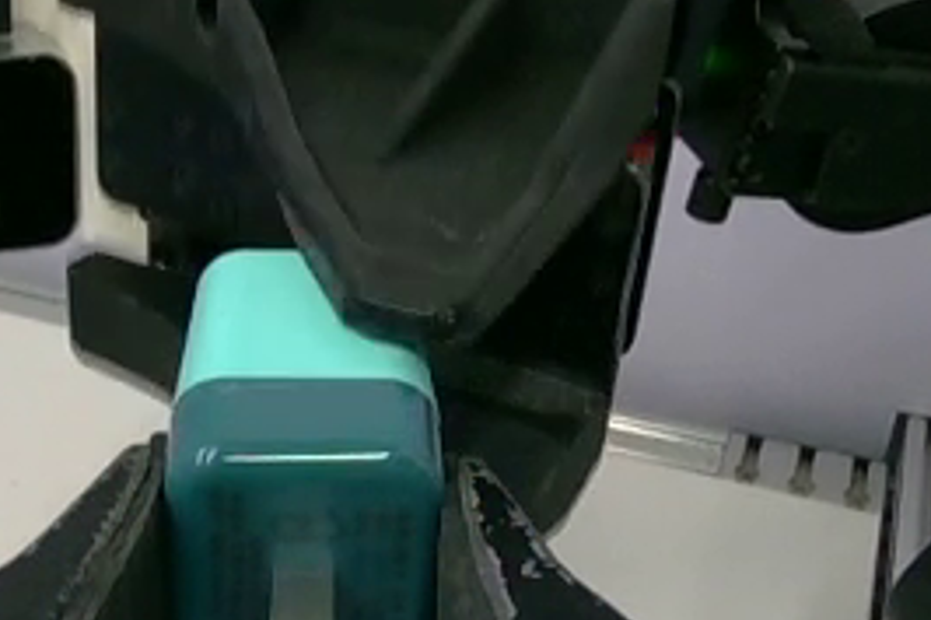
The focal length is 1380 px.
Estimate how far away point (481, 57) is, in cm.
19.3
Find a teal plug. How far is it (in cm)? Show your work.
Pixel: (306, 492)
Opposite edges: (173, 525), (439, 525)
Size in the image = 439 − 173 = 266 px
Actual size ≈ 2.5 cm
Distance = focal length × actual size ÷ size in the image = 1380 × 2.5 ÷ 266 = 13.0 cm
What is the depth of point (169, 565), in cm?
12.8
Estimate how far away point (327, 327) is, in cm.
14.6
